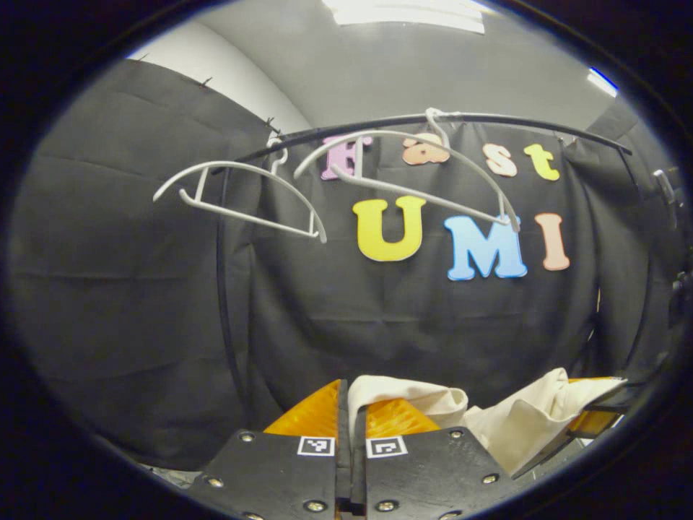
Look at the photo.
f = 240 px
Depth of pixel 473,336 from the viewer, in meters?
about 0.664 m
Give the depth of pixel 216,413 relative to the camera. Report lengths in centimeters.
about 61.1 cm
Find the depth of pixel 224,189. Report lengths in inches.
about 18.5 in
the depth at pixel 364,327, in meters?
about 0.776 m
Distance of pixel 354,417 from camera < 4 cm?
no
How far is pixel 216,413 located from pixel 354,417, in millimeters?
about 957 mm
